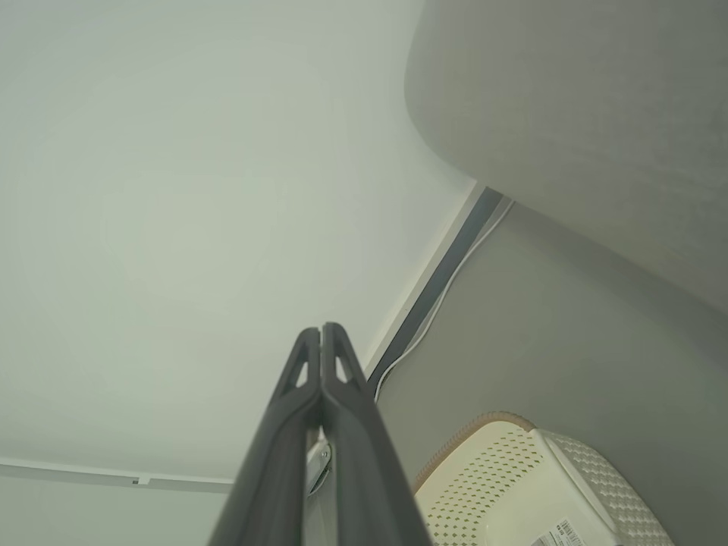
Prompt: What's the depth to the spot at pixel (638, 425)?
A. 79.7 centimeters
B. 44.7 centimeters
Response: B

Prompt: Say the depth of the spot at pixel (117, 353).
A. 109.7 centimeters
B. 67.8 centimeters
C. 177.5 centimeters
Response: B

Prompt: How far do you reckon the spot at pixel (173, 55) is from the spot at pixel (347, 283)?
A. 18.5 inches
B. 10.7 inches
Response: A

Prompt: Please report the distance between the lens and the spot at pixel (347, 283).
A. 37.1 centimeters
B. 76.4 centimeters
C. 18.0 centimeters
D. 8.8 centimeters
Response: B

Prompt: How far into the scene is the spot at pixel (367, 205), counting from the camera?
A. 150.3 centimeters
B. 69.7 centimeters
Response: B

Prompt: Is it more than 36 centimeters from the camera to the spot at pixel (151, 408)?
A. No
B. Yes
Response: B

